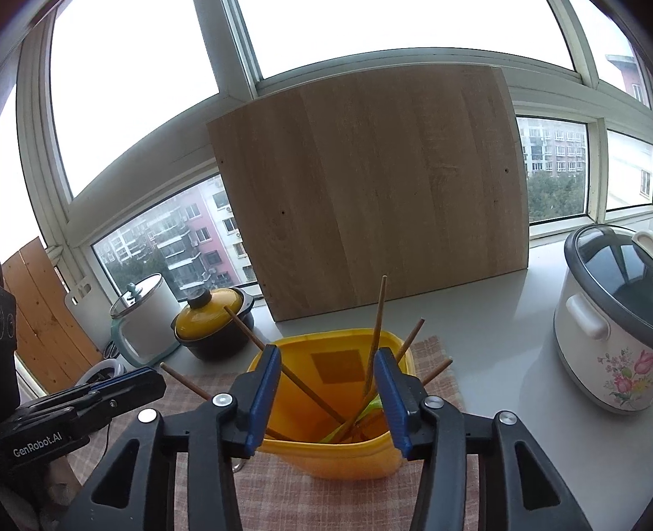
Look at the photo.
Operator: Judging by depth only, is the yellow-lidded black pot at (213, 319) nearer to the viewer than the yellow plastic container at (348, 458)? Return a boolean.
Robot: False
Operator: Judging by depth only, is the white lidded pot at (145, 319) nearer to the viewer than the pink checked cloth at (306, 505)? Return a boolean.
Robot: False
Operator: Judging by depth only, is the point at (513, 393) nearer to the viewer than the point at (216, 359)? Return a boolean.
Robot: True
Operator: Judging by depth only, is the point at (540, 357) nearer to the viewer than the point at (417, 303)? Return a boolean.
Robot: True
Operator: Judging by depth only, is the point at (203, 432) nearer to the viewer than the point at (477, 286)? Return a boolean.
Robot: True
